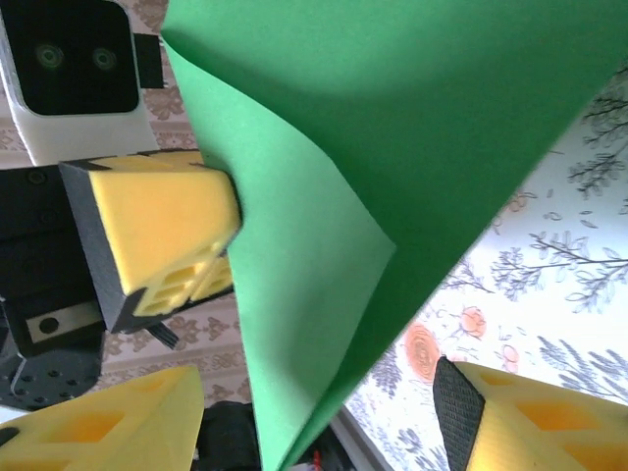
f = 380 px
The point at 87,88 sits six inches from the camera.
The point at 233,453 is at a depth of sixteen inches.
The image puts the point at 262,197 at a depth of four inches.
